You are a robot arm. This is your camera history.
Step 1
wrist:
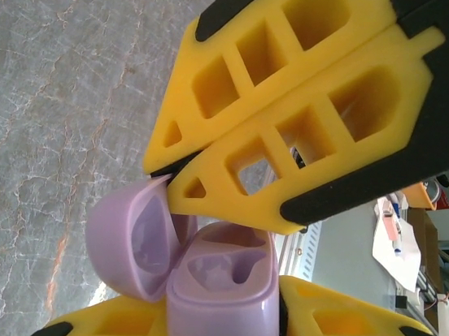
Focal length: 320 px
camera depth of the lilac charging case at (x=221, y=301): 5cm.
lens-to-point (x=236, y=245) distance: 7cm.
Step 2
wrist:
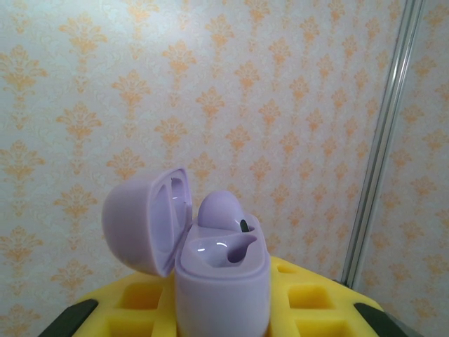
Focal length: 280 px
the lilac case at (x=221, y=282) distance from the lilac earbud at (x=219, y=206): 3cm.
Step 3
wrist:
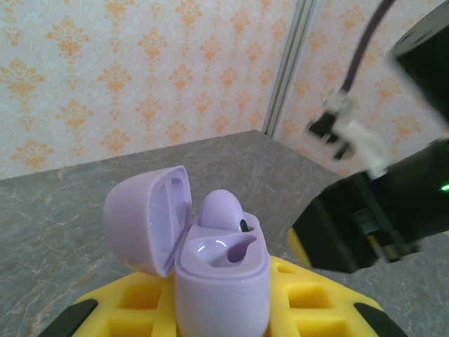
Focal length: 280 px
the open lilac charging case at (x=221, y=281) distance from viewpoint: 5cm.
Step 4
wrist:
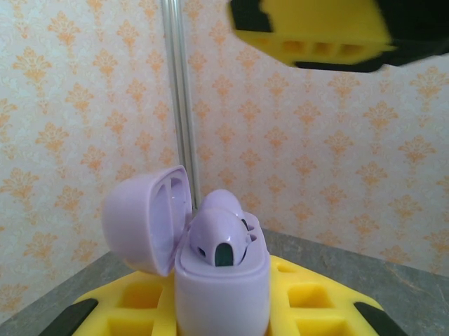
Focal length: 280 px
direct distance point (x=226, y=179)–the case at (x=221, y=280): 73cm.
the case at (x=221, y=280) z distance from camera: 5cm.
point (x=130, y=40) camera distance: 61cm.
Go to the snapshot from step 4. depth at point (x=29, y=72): 45cm.
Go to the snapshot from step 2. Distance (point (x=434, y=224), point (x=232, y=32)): 68cm.
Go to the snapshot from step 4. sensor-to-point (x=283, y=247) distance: 62cm.
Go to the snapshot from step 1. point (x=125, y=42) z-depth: 33cm.
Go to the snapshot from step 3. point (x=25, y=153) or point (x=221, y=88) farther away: Point (x=221, y=88).
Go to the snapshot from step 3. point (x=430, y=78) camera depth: 14cm.
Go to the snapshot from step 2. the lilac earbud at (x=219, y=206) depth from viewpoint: 8cm.
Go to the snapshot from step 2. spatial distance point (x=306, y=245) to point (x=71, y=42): 69cm.
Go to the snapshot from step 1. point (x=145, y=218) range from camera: 6cm.
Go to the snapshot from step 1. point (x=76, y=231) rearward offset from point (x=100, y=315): 20cm.
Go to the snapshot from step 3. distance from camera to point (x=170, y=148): 64cm.
